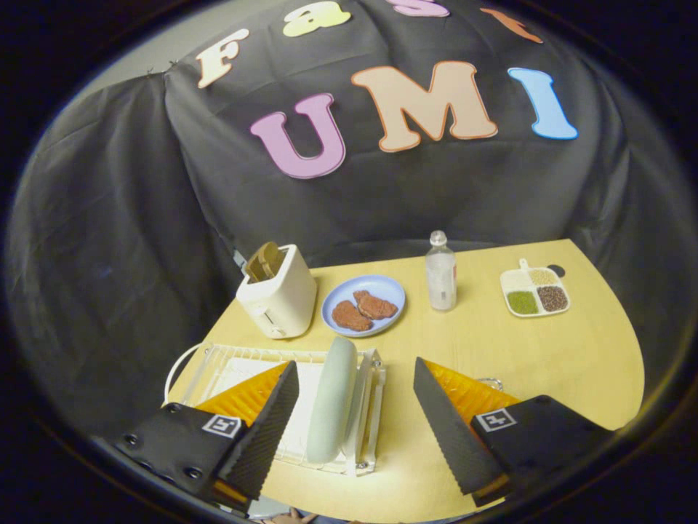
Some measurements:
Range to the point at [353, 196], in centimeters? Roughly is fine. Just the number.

80

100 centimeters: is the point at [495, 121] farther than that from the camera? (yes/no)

No

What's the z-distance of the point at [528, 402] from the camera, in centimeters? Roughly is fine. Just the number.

6

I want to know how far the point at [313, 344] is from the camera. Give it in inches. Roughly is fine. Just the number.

20

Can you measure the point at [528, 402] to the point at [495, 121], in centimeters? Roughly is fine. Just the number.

80

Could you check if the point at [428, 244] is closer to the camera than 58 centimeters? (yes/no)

No

